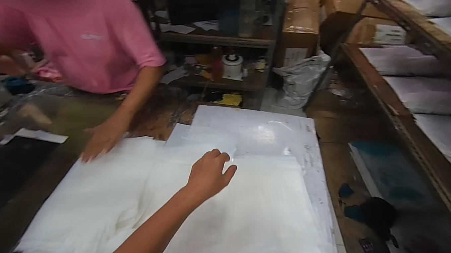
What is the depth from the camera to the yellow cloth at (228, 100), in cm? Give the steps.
Edges: (214, 101), (240, 103)
Real size parallel to the image plane ≈ 24.4 cm
Size in pixels = √((240 - 214)² + (103 - 101)²) = 26 px
Focal length ≈ 200 px
Distance = focal length · real size / size in pixels = 200 · 24.4 / 26 = 187.7 cm
